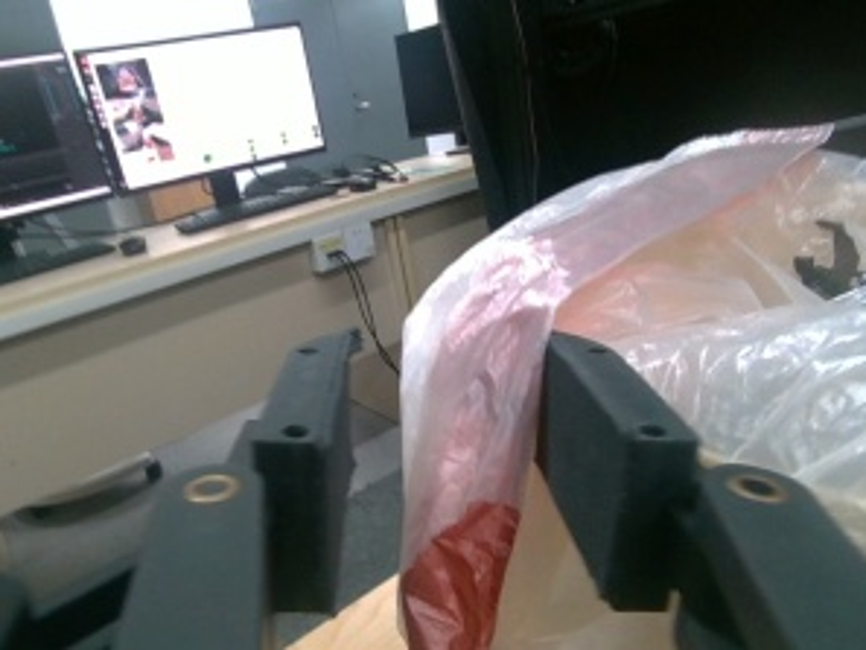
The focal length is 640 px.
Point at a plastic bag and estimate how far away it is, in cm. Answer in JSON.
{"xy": [707, 240], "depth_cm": 17.2}
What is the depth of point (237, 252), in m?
1.41
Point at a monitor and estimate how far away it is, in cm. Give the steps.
Location: (202, 100)
Endpoints: (101, 134), (315, 107)
Span in pixels = sqrt((315 - 101)**2 + (134 - 107)**2) = 216 px
Real span ~ 58.4 cm
Distance = focal length * real span / span in pixels = 640 * 58.4 / 216 = 173.0 cm
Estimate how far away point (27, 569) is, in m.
1.62
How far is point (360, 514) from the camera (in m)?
1.57
